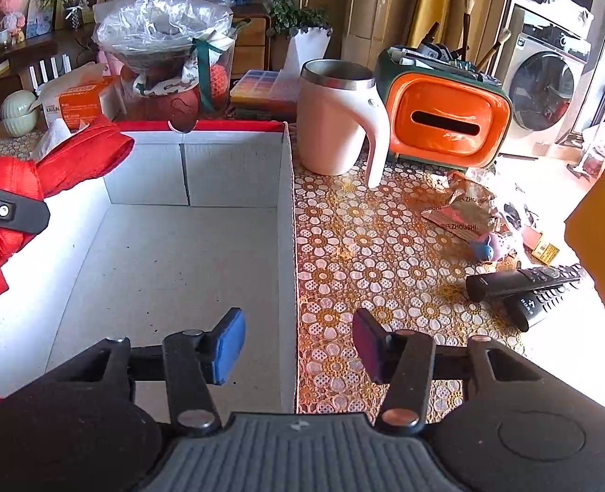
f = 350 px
[request] Which is closer to where the photo was taken from, the surface at 13,301 or the surface at 255,306?
[reply] The surface at 13,301.
[request] how far apart the surface at 33,227 and the surface at 538,150
[reply] 2.267 m.
[request] Which of the two, the surface at 538,150 or the surface at 503,189, is further from the camera?
[reply] The surface at 538,150.
[request] Which is closer to where the photo was taken from, the surface at 331,145 or the surface at 33,227?
[reply] The surface at 33,227.
